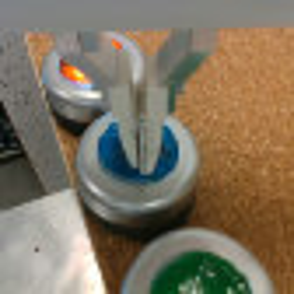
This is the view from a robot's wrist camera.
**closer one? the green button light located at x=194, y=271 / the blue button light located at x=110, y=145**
green button light

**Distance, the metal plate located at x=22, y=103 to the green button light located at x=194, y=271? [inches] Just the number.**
42.9

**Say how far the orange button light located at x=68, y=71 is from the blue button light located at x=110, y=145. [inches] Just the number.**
2.6

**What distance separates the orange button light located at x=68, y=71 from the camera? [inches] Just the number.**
8.7

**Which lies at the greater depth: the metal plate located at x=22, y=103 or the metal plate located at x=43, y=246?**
metal plate located at x=22, y=103

